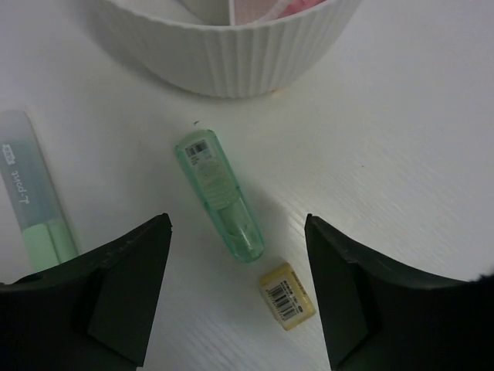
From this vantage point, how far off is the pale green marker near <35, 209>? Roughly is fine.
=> 19 centimetres.
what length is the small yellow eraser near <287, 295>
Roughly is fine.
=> 4 centimetres.
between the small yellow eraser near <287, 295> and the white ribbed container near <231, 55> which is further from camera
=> The small yellow eraser.
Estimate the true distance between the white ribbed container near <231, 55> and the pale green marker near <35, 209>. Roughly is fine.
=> 16 centimetres.
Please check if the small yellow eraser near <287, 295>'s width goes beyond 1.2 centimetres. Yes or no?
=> Yes.
